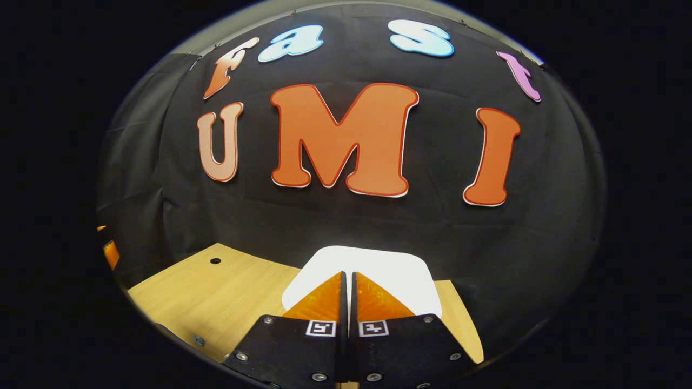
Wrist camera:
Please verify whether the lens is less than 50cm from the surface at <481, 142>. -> yep
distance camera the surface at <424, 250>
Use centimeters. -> I'd say 42.3cm.
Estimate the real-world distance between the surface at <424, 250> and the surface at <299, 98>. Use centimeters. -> It's about 55.1cm.
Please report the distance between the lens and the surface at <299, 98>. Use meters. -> About 0.339m from the camera.
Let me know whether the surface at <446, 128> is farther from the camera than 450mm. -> nope
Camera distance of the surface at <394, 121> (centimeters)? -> Maybe 32.4cm.
